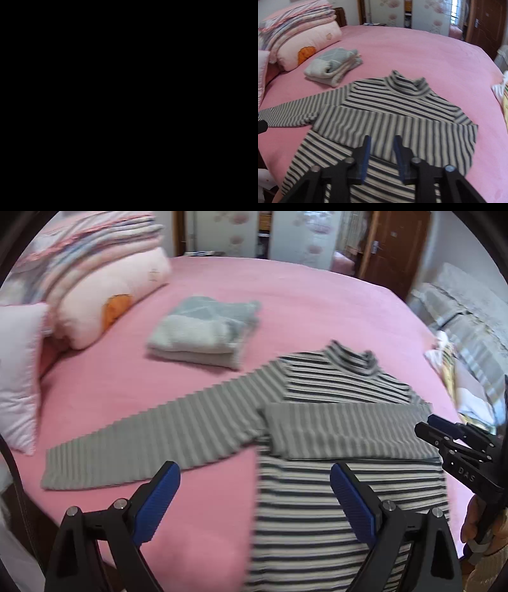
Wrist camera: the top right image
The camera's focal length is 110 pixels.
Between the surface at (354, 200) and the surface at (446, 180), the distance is 20.5 centimeters.
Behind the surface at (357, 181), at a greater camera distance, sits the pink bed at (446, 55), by 53.6 centimeters.
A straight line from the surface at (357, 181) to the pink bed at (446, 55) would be 76.5 centimeters long.
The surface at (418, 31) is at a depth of 110.7 centimeters.
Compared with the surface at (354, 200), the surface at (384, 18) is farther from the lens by 159.7 centimeters.
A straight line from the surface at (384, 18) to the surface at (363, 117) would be 221.2 centimeters long.
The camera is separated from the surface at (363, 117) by 29.2 centimeters.
